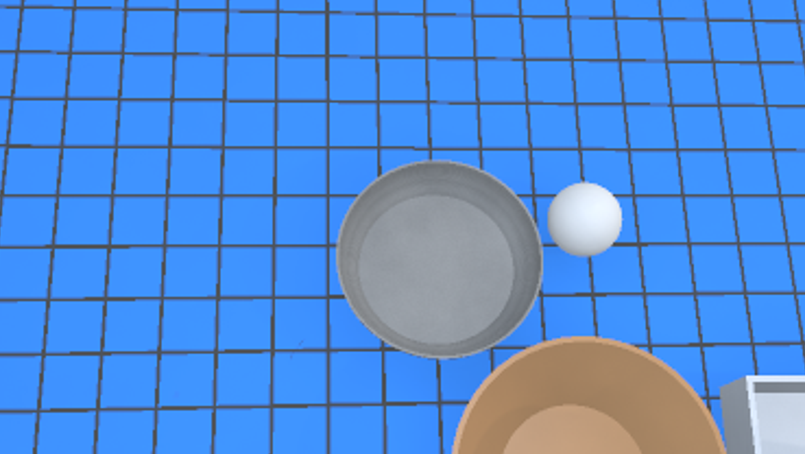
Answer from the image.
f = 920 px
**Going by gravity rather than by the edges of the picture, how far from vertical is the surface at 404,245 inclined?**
90 deg

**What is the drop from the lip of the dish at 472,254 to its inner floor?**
0.7 inches

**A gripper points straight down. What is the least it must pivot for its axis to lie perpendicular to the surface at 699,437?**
55 deg

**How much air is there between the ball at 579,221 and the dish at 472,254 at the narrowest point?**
0.3 inches

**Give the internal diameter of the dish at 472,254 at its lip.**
3.4 inches

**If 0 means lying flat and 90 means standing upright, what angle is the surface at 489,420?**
54 deg

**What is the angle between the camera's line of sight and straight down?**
20 deg

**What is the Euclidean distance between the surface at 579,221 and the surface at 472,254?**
2.0 inches

